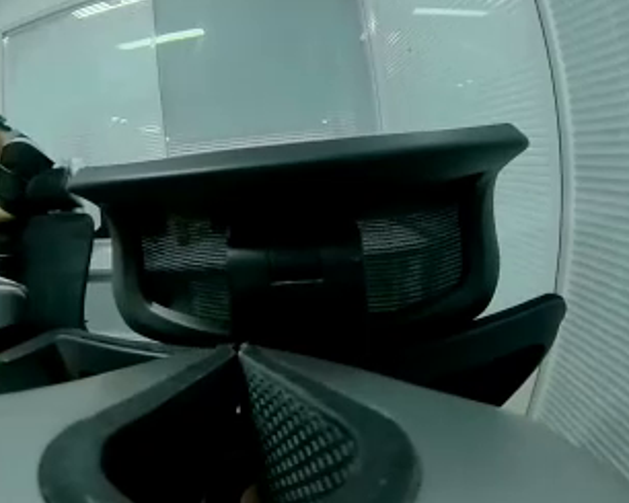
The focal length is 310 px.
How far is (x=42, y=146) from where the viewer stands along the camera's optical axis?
57.34 inches

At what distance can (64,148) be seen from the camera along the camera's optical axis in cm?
148.7

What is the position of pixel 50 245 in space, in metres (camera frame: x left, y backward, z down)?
(1.042, -0.967, 0.018)

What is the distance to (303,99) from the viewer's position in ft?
5.30

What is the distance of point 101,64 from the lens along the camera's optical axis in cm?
138.2

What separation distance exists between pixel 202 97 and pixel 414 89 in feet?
3.71

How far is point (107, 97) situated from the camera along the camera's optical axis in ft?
4.75

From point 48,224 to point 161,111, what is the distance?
94.1 cm

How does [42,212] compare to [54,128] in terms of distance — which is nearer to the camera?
[42,212]

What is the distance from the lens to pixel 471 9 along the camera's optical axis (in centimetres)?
75.0

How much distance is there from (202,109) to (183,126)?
14.6 centimetres

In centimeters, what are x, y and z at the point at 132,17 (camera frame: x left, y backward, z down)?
(105.9, -133.0, -142.4)

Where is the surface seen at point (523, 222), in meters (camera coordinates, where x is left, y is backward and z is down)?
(-0.564, -0.803, -0.057)

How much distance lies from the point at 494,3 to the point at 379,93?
98.7cm

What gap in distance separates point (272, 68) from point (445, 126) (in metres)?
1.02

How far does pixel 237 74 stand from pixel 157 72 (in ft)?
1.62

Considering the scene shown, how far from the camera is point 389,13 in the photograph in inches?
49.01

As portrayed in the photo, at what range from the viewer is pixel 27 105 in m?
1.36

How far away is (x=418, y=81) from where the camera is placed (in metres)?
1.18

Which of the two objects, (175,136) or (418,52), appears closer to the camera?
(418,52)
